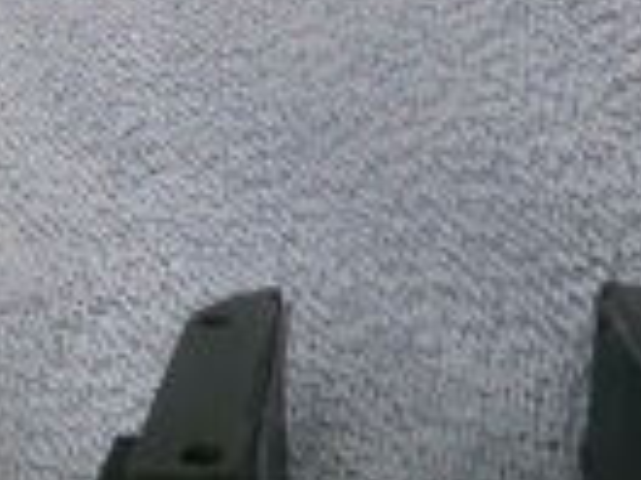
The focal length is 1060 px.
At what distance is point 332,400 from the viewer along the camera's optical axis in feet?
0.421

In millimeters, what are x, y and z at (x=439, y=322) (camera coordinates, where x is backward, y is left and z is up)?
(-131, -15, -10)

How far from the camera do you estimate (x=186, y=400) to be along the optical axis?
0.086m

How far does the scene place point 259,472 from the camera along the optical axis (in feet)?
0.268

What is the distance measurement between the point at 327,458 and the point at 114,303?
0.163 feet

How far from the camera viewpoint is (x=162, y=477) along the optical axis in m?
0.075

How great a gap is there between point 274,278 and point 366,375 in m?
0.025

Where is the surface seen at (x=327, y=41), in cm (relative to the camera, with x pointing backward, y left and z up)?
(-17.5, -0.1, 3.2)

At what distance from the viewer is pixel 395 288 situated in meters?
0.139

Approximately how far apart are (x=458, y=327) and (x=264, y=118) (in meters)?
0.056

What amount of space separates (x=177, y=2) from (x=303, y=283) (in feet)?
0.225

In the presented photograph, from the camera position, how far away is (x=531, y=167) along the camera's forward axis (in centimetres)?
14.6

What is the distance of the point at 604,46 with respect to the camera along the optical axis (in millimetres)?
159

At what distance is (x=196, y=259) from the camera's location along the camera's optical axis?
157 millimetres

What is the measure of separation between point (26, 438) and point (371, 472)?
5.2cm

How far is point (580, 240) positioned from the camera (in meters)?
0.133

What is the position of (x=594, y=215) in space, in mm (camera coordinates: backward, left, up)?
(-135, -35, 3)
